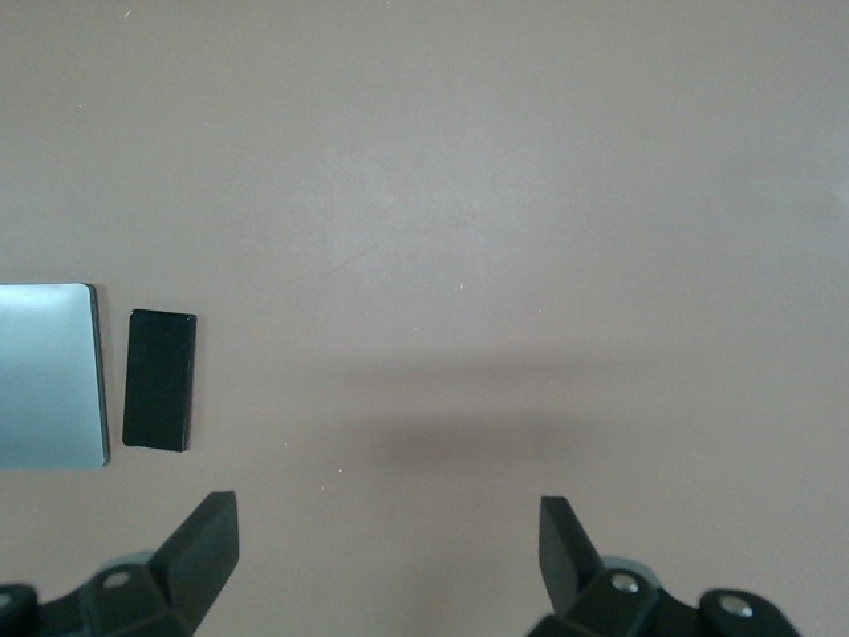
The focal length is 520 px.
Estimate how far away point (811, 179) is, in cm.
54.4
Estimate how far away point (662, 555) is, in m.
0.59
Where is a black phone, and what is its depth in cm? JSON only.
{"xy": [161, 352], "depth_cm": 56.7}
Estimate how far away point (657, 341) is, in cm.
56.5
